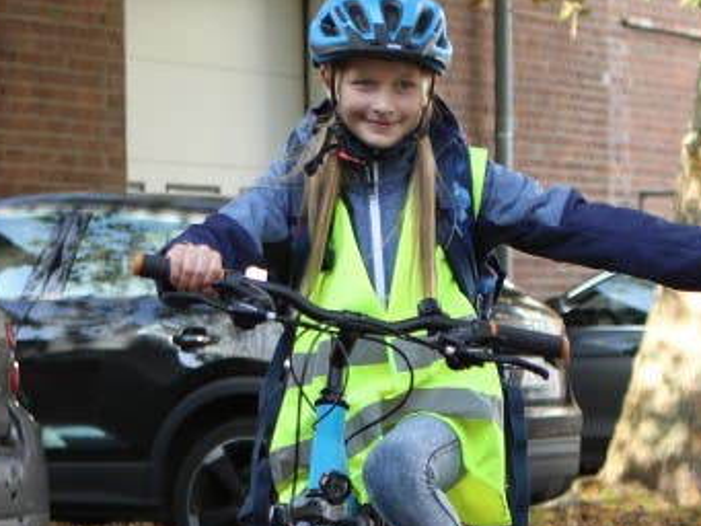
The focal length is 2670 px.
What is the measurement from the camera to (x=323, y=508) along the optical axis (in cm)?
392

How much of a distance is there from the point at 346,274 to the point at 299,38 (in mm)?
12969

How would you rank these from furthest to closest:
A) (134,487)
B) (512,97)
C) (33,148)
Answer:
(512,97) > (33,148) > (134,487)

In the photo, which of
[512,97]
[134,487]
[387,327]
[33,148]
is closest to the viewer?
[387,327]

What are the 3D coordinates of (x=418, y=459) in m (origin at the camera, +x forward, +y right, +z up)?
(4.02, 0.10, -0.29)

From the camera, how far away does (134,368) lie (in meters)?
10.2

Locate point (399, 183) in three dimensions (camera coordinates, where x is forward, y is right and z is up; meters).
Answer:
(4.47, 0.08, 0.13)

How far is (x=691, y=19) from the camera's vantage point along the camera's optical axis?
22381mm

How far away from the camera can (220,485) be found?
9988 millimetres

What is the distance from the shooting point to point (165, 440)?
10052mm

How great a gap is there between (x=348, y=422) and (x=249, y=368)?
5.77m

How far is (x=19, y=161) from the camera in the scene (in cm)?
1462

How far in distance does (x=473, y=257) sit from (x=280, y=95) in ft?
41.5

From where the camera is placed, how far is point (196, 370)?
10.0 meters

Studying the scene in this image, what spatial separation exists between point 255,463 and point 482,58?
14789 mm

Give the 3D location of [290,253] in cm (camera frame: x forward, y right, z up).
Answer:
(444, -10, 2)

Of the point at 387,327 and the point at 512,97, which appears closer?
the point at 387,327

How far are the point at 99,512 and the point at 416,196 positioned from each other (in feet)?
19.9

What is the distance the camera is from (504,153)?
62.2ft

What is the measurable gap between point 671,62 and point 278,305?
18.2m

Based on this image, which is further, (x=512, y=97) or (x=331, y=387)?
(x=512, y=97)

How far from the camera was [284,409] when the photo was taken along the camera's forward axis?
4.28 meters
